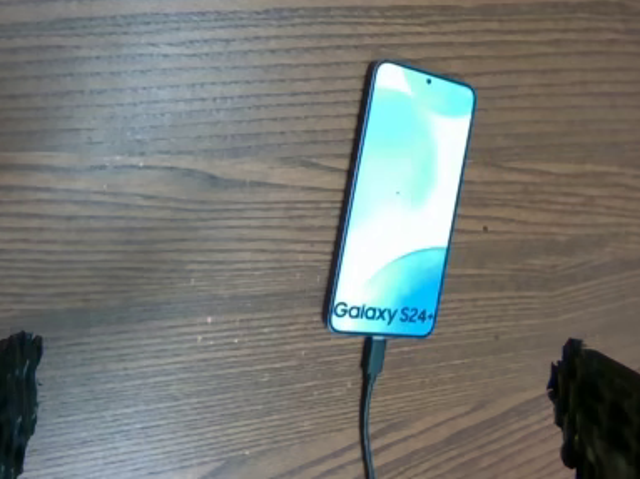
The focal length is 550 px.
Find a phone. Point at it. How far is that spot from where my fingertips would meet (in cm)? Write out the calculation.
Where the fingertips would meet: pixel (299, 372), depth: about 9.5 cm
Phone: pixel (413, 139), depth: about 31.7 cm
Ahead = object depth - fingertip depth = 31.7 - 9.5 = 22.2 cm
Right of the fingertips: about 6.4 cm
Down from the fingertips: about -5.8 cm
Total distance = sqrt(ahead^2 + right^2 + down^2) = sqrt(22.2^2 + 6.4^2 + (-5.8)^2) = 23.8 cm
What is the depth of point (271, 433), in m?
0.302
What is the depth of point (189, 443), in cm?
28.2
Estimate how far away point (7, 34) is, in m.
0.234
